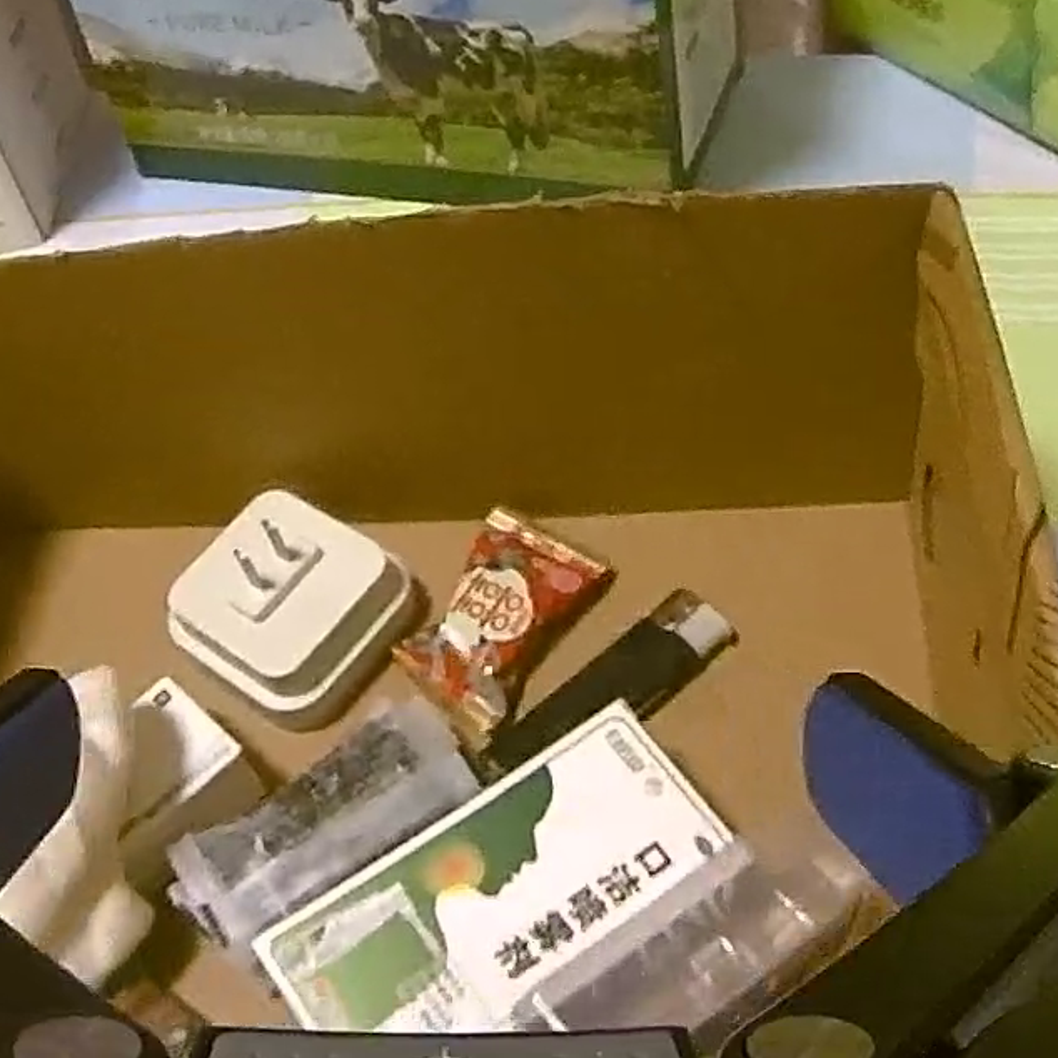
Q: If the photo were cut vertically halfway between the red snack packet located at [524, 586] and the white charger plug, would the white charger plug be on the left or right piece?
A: Left
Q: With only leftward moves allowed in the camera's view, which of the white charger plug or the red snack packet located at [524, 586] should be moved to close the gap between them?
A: The red snack packet
